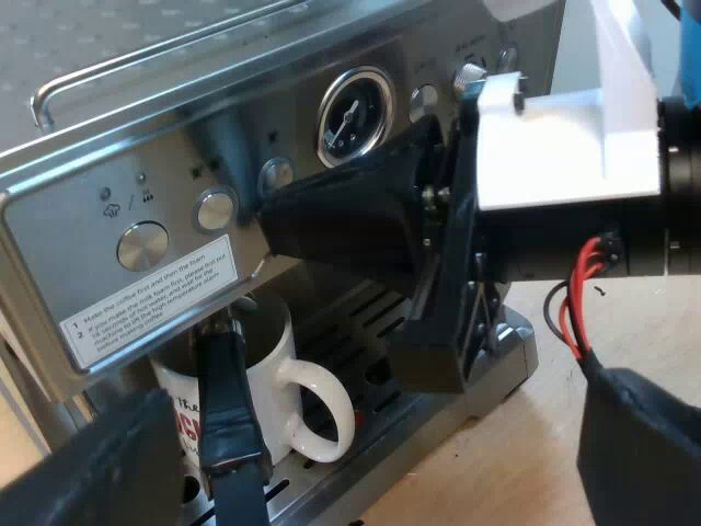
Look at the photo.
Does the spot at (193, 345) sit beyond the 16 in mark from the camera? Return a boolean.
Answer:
False
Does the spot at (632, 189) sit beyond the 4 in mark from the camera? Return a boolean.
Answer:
True
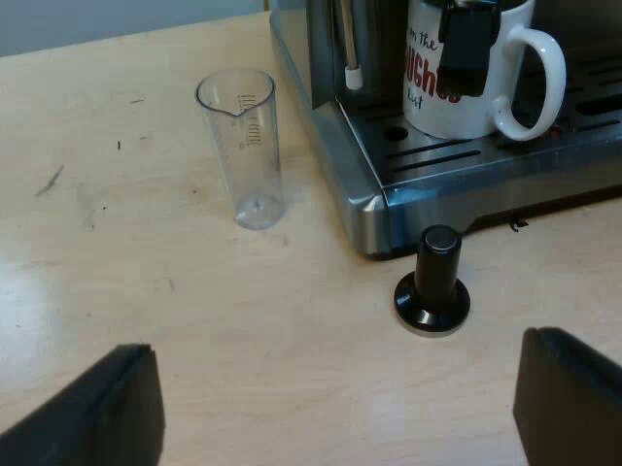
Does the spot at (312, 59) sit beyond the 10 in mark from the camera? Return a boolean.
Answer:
True
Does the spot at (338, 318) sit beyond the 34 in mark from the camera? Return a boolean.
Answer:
False
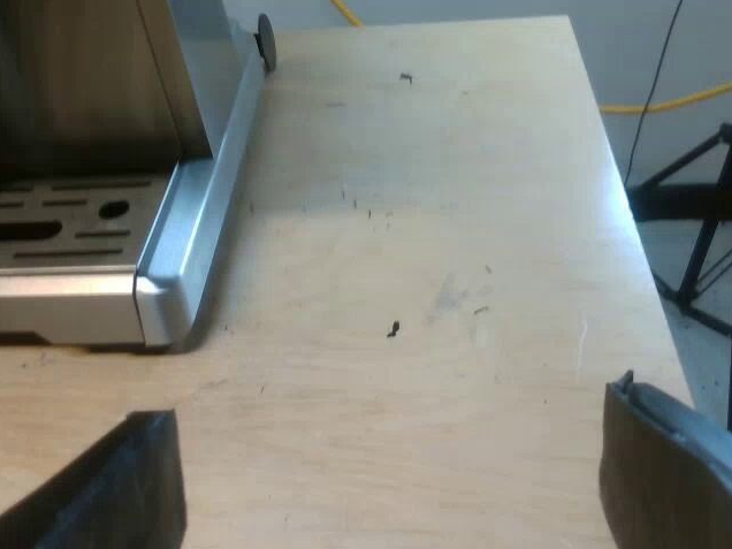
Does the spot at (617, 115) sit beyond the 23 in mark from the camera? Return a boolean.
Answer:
True
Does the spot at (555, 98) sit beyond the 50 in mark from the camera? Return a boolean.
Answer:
False
